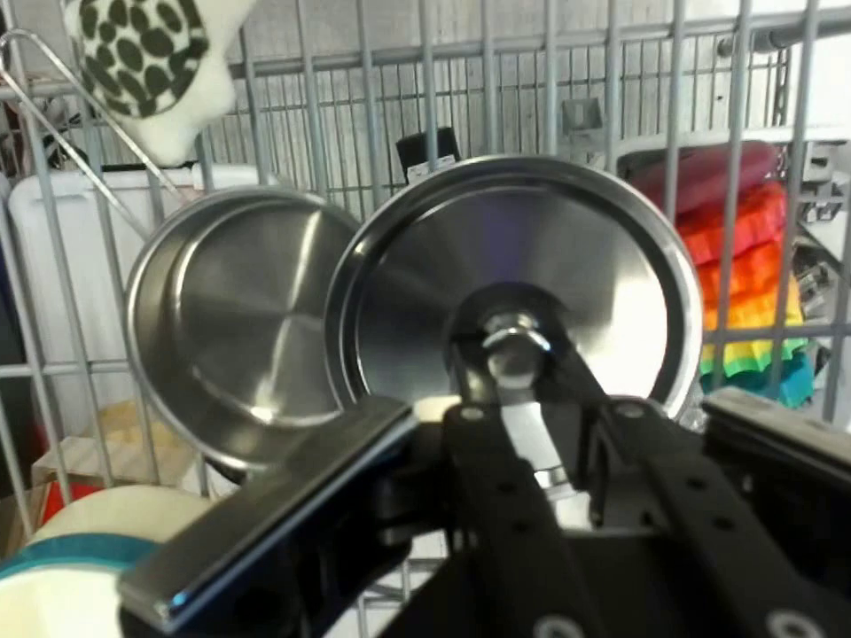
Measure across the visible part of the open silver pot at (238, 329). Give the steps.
Real span ≈ 8.8 cm
Edge pixels: (222, 460), (251, 188)
Span in the image = sqrt((251 - 222)^2 + (460 - 188)^2) = 274 px
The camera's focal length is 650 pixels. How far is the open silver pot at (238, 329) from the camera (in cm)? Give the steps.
Distance from the camera = focal length * real span / span in the image = 650 * 8.8 / 274 = 20.9 cm
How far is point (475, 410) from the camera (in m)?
0.131
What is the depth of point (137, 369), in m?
0.213
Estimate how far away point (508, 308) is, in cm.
17.1
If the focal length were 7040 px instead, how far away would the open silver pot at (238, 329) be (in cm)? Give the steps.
Distance from the camera = focal length * real span / span in the image = 7040 * 8.8 / 274 = 226.1 cm
